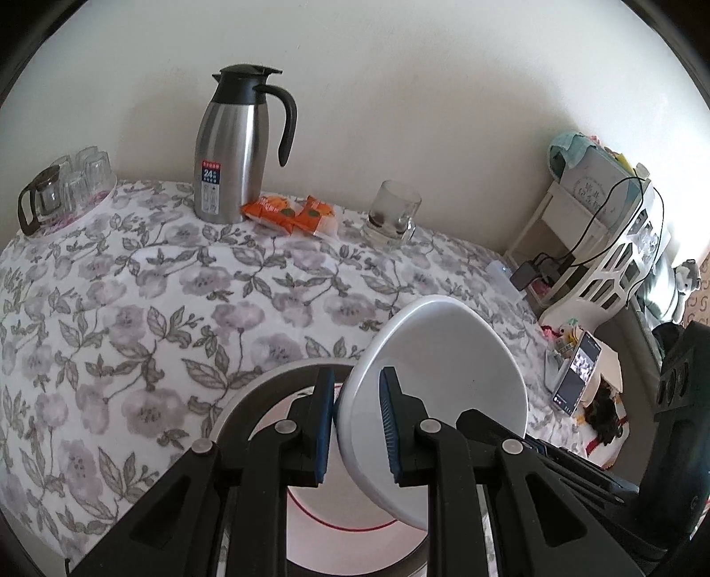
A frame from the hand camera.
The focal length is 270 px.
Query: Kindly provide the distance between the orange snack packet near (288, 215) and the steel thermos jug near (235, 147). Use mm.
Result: 153
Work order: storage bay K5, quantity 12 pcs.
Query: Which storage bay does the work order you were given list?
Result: Bay K5
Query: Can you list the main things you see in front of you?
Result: I see a thermos jug, glass cups, orange packets, a white dish, a larger round piece below it, a phone and a white shelf on or around a floral-covered table.
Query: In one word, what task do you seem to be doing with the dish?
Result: Lifting
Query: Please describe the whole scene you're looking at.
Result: I'm looking down at a table covered in a grey-and-white floral cloth, set against a plain pale wall. Drinkware and a tall metal jug stand toward the back, while a white dish is tilted up by my black gripper in the foreground. To the right there is a white plastic shelf with cables and assorted items, and a phone with its screen lit.
